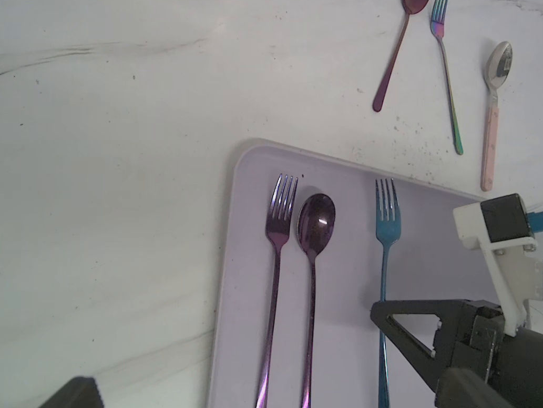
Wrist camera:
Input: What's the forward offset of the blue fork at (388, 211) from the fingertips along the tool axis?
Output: Approximately 26.3 centimeters.
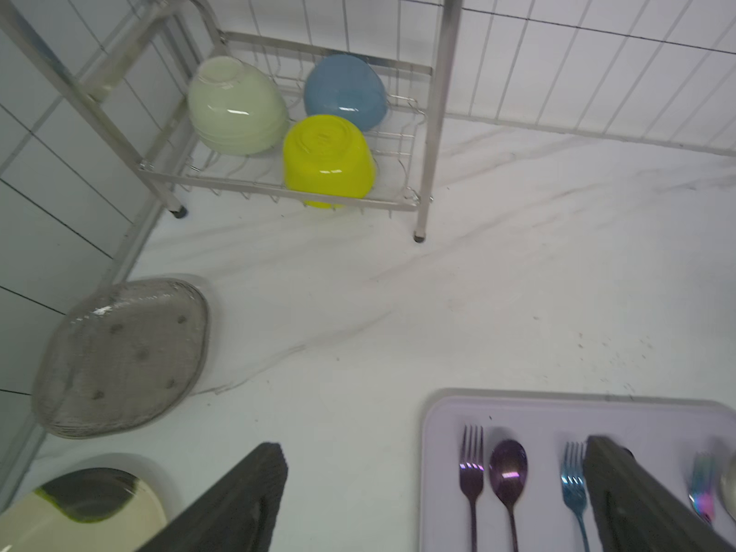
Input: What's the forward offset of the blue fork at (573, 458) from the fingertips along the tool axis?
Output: Approximately 14.2 centimeters.
